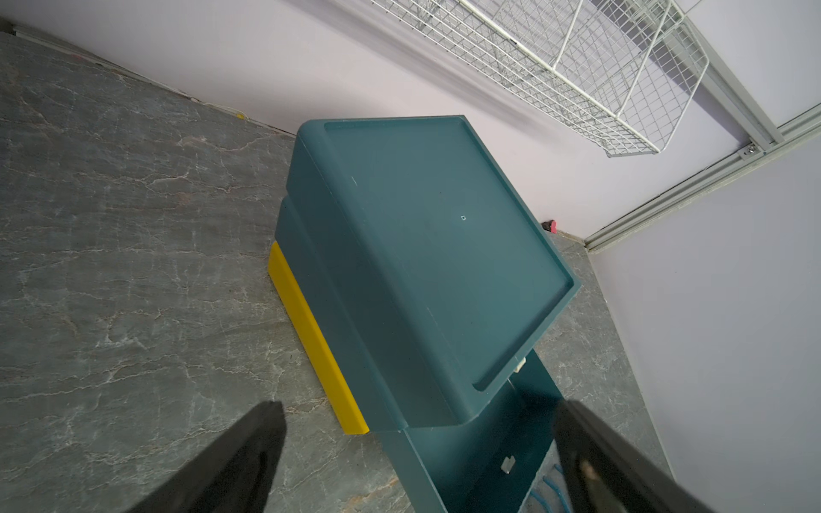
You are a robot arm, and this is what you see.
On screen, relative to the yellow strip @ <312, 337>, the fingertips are lower.
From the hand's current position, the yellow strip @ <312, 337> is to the left.
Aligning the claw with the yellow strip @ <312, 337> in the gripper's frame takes 4.1 in left and 4.7 in down.
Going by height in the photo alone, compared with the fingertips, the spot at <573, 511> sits lower.
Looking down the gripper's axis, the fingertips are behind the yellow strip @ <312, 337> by 6.5 in.
